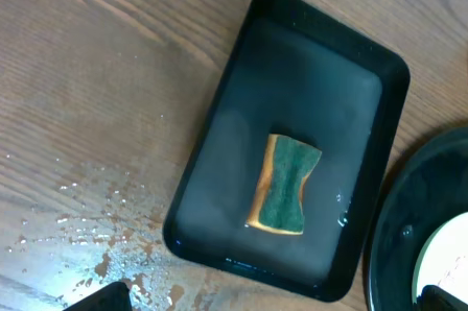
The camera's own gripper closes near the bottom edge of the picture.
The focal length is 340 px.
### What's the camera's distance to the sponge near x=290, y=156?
The camera is 0.327 m from the sponge near x=290, y=156.

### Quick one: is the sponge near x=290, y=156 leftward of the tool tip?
Nope

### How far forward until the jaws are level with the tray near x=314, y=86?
The tray near x=314, y=86 is 0.311 m ahead.

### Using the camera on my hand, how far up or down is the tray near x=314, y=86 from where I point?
You need 0.003 m up.

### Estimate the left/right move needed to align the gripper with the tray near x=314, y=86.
For the tray near x=314, y=86: 0.044 m to the right.

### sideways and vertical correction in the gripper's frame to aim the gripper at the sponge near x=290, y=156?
To line the gripper up with the sponge near x=290, y=156 in its own frame, it should move 0.016 m to the right and 0.049 m down.

